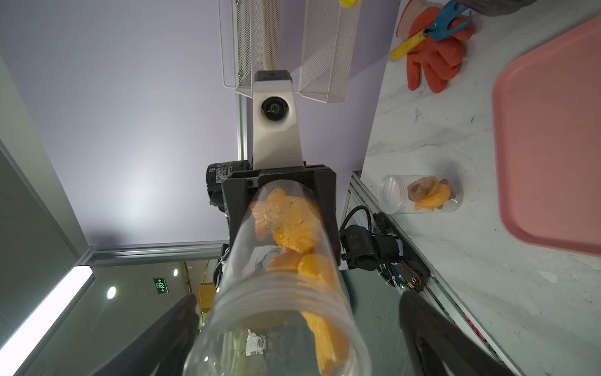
> Which horizontal side of the pink tray at (529,124) does the robot's hand occupy in the photo? Format: JSON
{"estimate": "left"}
> For a robot that picked up the pink tray at (529,124), which way would it carry it to reach the jar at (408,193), left or right in the frame? Format: JSON
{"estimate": "left"}
> If someone slid the jar over to the pink tray at (529,124), would it travel up or down in the frame? Format: JSON
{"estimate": "up"}
